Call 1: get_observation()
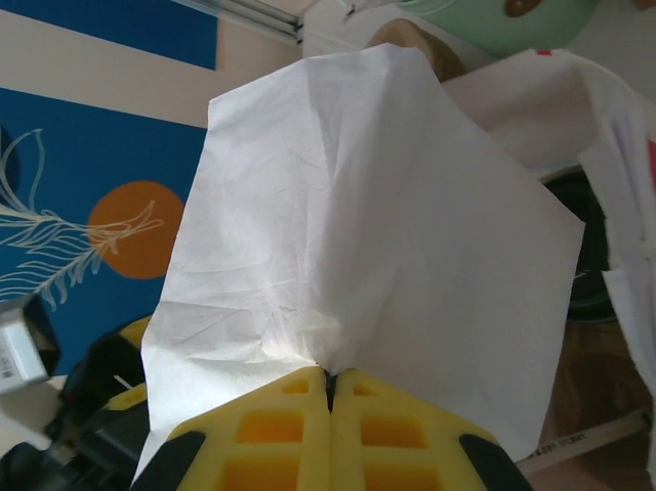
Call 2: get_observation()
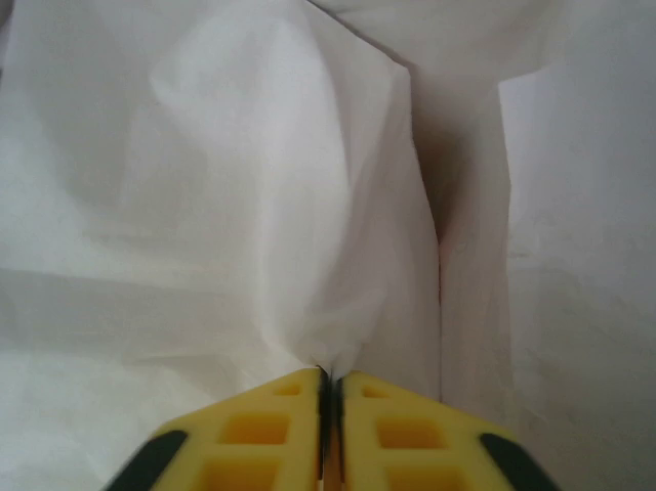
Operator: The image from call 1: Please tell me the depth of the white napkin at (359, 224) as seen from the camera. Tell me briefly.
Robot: Looks like 11 centimeters.
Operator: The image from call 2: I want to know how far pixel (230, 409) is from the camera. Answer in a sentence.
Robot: It's 7 centimeters away.
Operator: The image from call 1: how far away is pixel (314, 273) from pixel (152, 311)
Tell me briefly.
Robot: About 64 centimeters, straight-line.
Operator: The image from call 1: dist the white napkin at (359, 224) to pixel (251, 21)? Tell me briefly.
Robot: Best guess: 79 centimeters.
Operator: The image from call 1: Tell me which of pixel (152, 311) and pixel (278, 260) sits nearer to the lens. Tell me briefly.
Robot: Pixel (278, 260).
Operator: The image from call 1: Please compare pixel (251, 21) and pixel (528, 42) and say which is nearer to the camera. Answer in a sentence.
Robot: Pixel (528, 42) is nearer.
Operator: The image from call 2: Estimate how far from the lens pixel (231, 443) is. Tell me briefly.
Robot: 7 centimeters.
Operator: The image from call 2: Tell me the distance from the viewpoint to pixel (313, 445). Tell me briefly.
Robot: Estimated at 6 centimeters.
